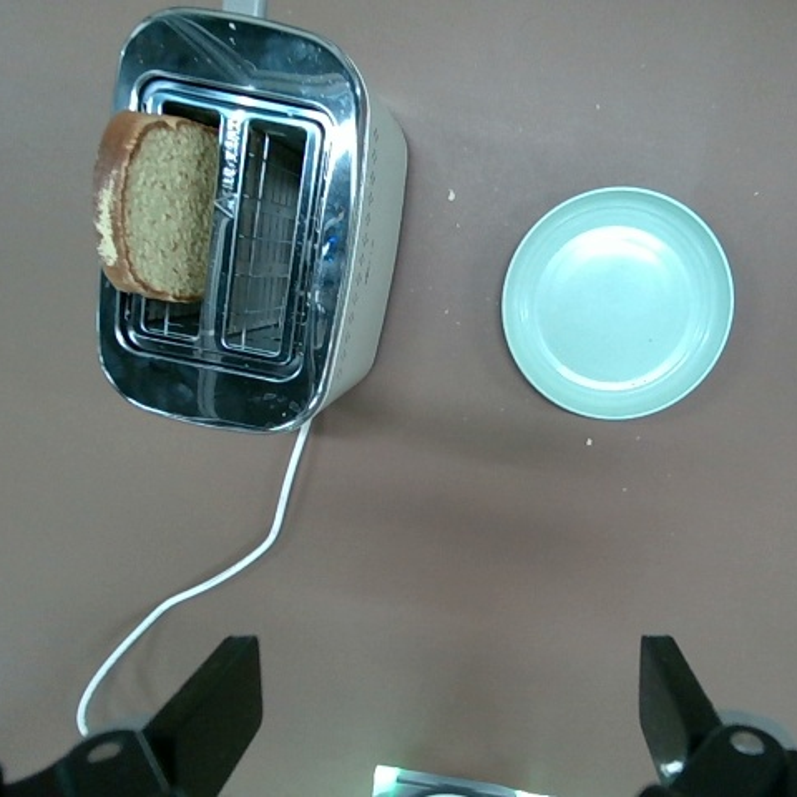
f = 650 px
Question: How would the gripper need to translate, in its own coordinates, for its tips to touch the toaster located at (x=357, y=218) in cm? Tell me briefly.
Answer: 7.5 cm to the left, 15.7 cm up and 24.8 cm forward, relative to the hand.

